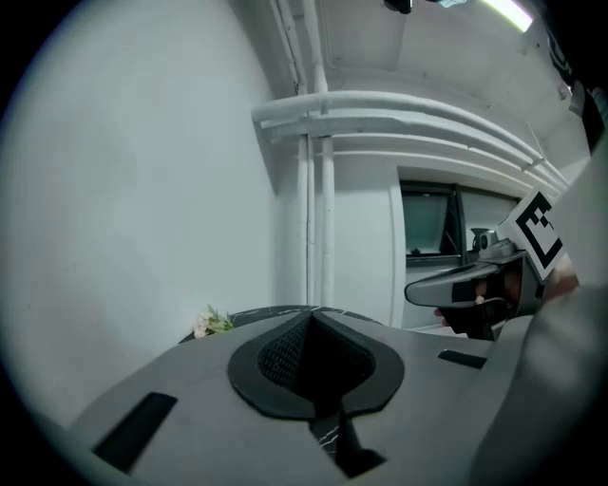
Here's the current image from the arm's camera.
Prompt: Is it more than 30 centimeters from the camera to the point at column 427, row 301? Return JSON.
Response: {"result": false}

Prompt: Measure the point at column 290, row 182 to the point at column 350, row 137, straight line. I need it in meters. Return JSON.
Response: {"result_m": 0.671}

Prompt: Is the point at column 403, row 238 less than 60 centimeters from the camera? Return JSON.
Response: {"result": false}

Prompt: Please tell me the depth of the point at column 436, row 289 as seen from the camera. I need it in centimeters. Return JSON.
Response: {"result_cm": 11.1}

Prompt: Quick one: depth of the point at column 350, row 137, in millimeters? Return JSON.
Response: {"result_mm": 1062}

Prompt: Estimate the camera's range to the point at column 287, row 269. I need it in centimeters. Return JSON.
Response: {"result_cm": 119.0}

